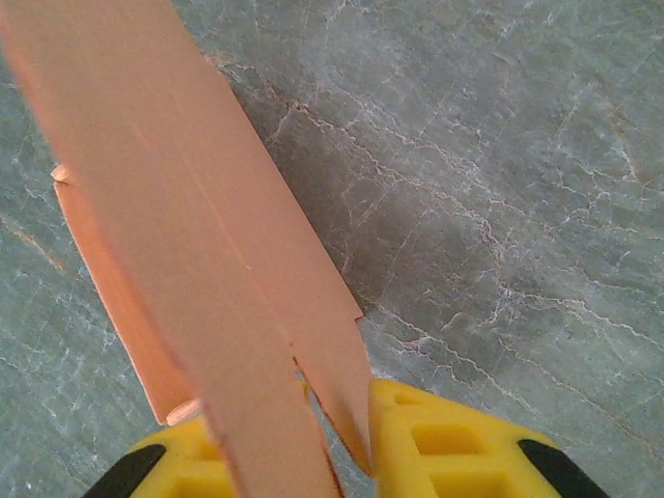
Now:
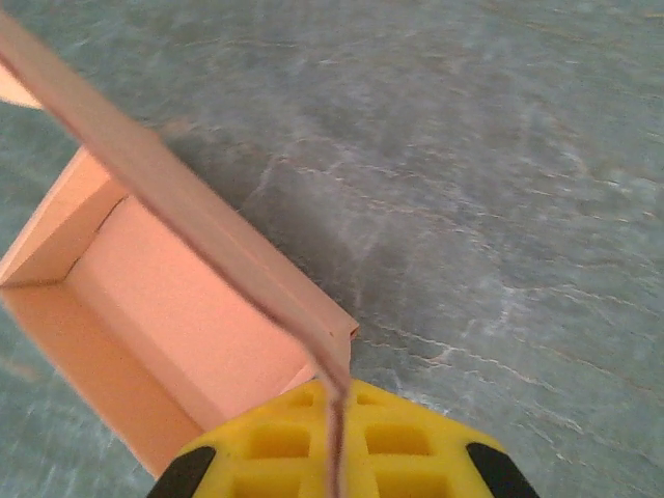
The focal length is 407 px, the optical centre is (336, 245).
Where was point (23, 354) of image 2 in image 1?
[59, 249]
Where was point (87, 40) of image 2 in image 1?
out of view
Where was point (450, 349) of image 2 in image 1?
[427, 337]
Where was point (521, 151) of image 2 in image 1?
[560, 139]
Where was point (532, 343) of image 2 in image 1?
[518, 354]
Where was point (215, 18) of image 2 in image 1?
out of view
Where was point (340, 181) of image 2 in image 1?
[353, 140]
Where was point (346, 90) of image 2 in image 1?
[379, 43]
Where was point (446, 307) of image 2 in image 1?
[433, 293]
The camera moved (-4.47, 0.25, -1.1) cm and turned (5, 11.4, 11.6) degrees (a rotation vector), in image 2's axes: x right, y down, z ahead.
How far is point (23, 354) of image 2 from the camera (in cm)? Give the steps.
Match in image 1: (59, 249)
Lens distortion: small
Without the rotation = (59, 249) rotated by (-5, -11.4, -11.6) degrees = (-72, 364)
Shift in x = -72 - 23 = -95 px
Pixels from centre = -72 - 336 = -408 px
Depth = (focal length * move right - pixels from centre * move ahead) / shift = (407 * (-4.47) - (-408) * (-1.1)) / (-95) = (-1819.29 - 448.8) / (-95) = -2268.09 / (-95) = 23.9 cm
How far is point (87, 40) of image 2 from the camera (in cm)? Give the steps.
Match in image 1: out of view, so can't triangulate
Estimated depth ~ 24.2 cm
